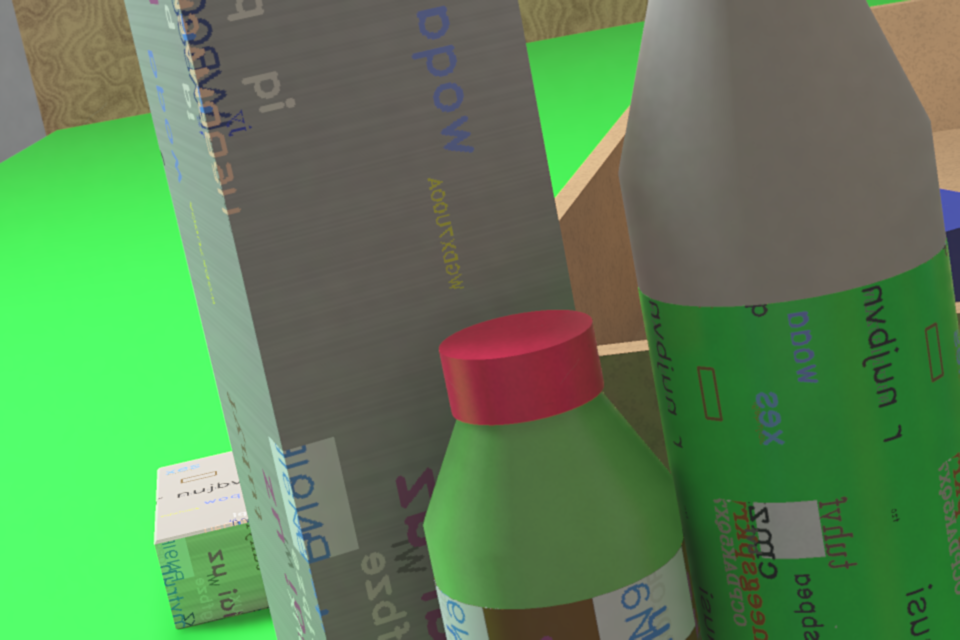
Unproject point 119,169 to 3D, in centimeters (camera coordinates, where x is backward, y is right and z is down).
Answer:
(-151.7, -29.4, -12.3)

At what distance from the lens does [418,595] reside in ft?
1.284

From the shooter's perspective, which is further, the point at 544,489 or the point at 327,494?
the point at 327,494

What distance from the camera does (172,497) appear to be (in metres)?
0.575

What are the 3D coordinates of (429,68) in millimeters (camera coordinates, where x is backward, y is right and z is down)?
(-372, -10, -50)

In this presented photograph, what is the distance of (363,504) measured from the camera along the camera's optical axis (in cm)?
38.4

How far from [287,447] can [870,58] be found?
0.451 feet

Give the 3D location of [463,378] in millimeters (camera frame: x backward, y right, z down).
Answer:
(-348, -3, 11)

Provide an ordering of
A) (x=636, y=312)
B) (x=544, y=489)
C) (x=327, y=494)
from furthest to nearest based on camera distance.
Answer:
(x=636, y=312) > (x=327, y=494) > (x=544, y=489)

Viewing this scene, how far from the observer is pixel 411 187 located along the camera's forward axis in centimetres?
37.5

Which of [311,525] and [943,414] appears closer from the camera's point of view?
[943,414]

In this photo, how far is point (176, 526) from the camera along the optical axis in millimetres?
548

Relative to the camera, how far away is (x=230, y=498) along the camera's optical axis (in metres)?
0.563

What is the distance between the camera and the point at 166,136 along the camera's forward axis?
0.414m

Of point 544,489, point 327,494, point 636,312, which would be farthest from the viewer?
point 636,312

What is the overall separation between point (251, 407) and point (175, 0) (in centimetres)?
9.2

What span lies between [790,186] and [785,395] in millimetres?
39

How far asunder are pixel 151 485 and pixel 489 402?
1.194 feet

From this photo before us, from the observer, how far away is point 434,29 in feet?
1.215

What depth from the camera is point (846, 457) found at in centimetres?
34.3

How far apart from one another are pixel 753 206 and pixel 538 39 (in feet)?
4.970

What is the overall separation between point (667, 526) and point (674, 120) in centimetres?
7.7
